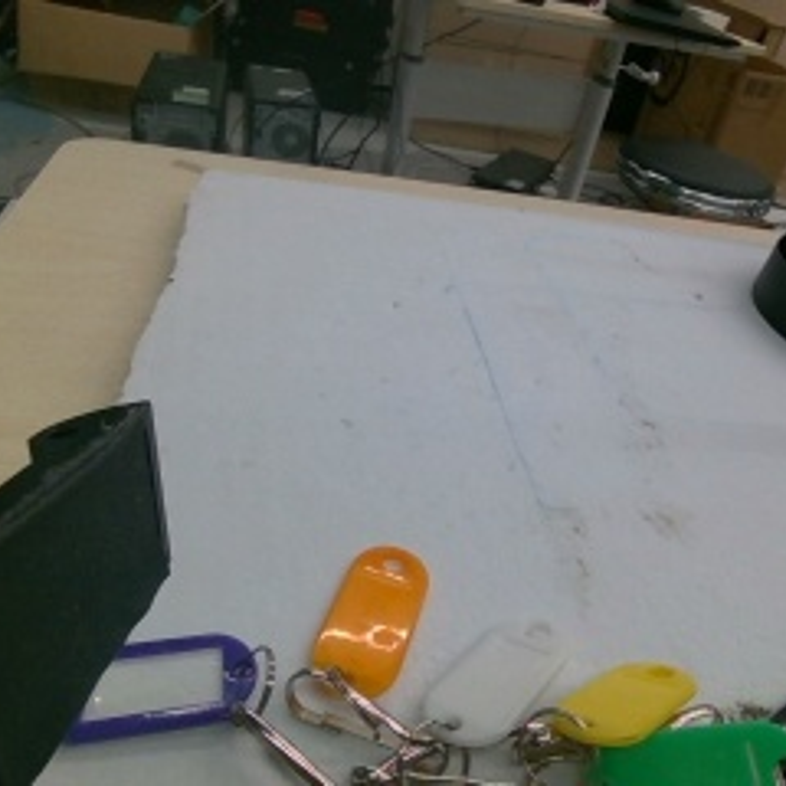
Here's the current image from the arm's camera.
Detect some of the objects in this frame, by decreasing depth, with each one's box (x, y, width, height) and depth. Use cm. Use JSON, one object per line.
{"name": "black speaker", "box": [246, 66, 75, 98], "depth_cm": 157.2}
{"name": "black speaker", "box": [131, 52, 95, 99], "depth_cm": 138.8}
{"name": "black round stool", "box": [619, 138, 157, 81], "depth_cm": 129.7}
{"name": "orange key tag", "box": [311, 547, 118, 151], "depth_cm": 18.0}
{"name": "white key tag", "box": [422, 622, 145, 125], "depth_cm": 17.0}
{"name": "purple key tag", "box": [66, 632, 193, 111], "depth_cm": 16.3}
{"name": "yellow key tag", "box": [553, 662, 145, 85], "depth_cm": 16.3}

